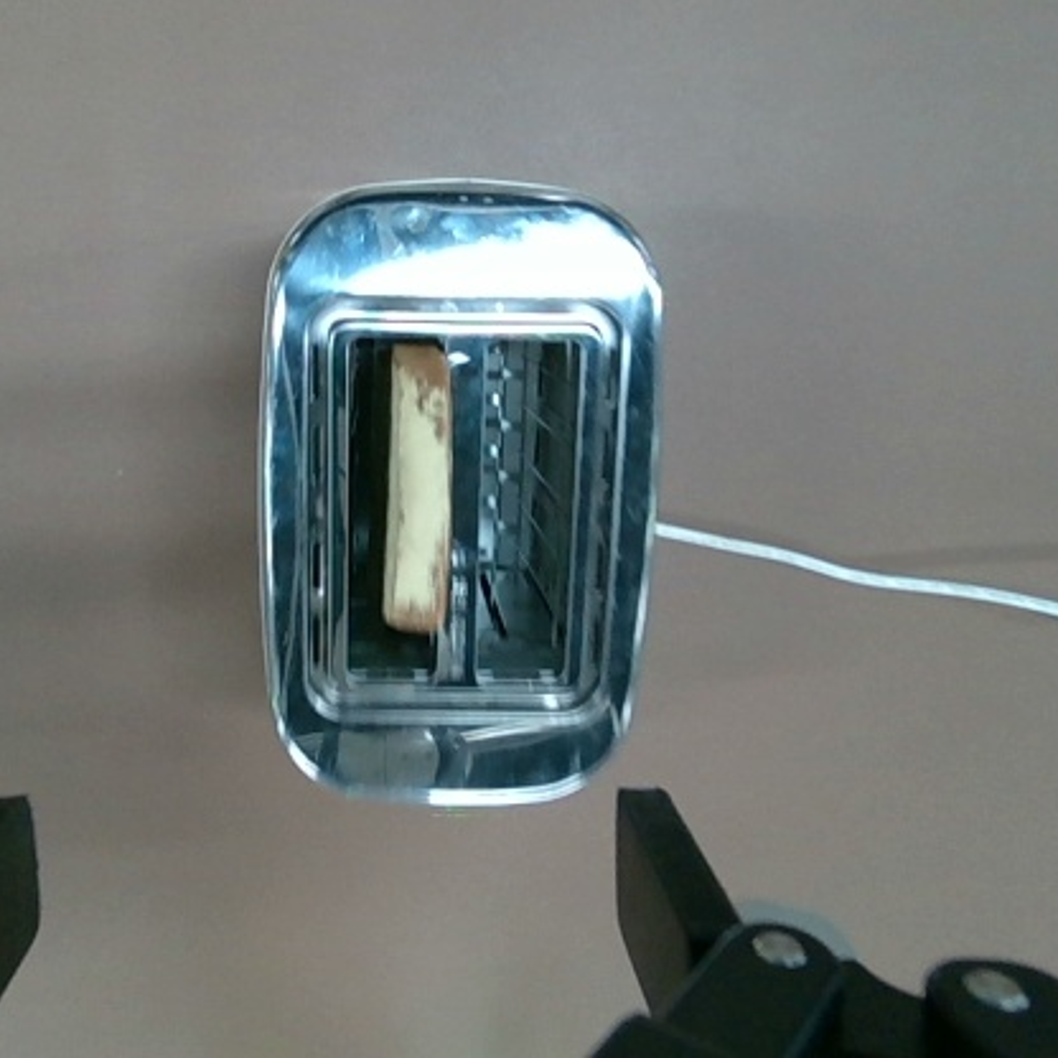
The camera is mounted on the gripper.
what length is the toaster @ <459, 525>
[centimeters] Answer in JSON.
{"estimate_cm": 24.9}
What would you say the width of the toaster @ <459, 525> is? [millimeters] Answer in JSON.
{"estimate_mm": 156}
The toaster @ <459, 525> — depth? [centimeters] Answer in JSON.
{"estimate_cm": 39.0}
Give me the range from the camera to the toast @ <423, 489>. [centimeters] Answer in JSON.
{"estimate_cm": 36.3}
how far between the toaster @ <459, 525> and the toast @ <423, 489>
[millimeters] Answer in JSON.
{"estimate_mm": 34}
